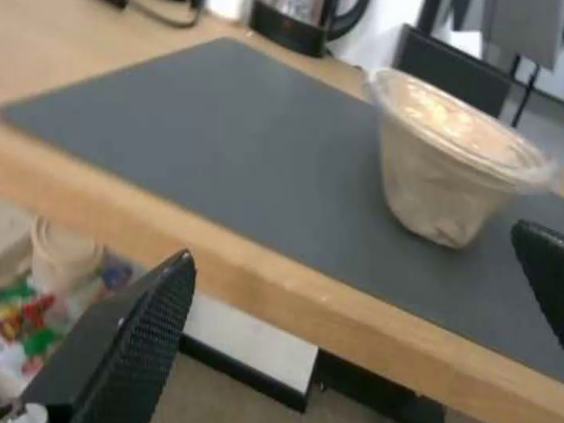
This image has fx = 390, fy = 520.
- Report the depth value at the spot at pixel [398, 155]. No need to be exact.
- 0.25 meters
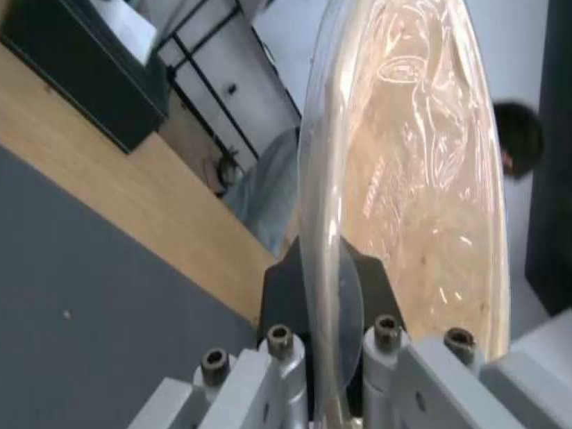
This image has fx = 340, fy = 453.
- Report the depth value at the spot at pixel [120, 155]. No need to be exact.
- 0.54 meters
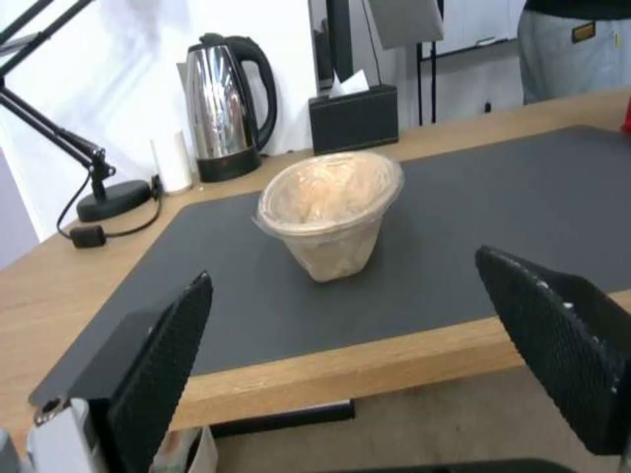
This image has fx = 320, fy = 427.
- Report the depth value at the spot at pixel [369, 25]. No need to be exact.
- 2.37 meters
